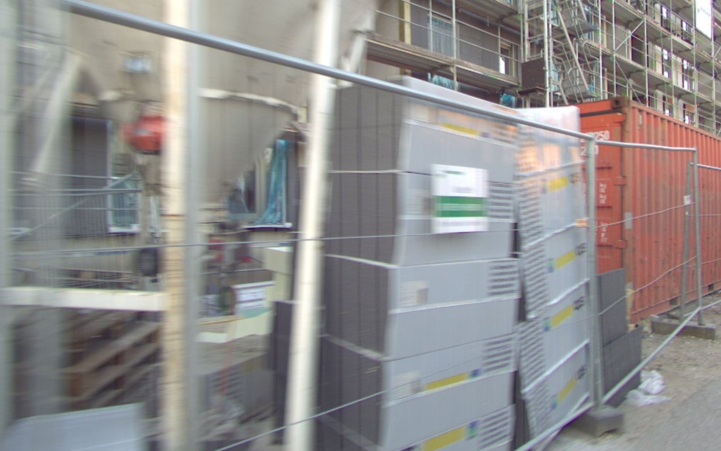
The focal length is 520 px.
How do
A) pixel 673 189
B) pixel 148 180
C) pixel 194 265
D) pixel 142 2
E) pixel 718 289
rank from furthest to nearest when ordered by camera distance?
pixel 718 289 → pixel 673 189 → pixel 148 180 → pixel 194 265 → pixel 142 2

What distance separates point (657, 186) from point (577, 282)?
1.65 metres

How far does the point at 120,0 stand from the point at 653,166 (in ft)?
22.4

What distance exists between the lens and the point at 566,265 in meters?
6.61

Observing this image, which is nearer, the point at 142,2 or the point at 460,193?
the point at 142,2

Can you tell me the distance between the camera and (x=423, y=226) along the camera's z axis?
2.41 meters

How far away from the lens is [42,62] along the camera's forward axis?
3.80 feet

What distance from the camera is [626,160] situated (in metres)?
5.96

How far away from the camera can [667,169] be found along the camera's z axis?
680 centimetres

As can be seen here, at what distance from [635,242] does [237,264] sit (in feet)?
15.5

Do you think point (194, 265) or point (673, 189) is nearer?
point (194, 265)

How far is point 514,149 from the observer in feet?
9.68

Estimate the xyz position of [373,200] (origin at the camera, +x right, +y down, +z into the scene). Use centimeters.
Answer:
(5, -10, 205)

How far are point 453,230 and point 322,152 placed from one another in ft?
2.55

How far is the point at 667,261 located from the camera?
6.76 metres

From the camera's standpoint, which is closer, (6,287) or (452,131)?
(452,131)

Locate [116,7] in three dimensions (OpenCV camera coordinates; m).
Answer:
(-0.63, -0.54, 1.32)

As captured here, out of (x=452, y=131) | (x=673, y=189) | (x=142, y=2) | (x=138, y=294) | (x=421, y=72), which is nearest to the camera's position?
(x=142, y=2)

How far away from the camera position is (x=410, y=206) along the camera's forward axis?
2.33m

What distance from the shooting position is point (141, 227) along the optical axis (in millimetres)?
8529

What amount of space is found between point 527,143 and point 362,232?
4.26 feet

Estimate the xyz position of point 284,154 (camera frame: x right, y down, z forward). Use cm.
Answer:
(-22, -20, 149)

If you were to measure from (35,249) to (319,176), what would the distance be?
6.79 meters
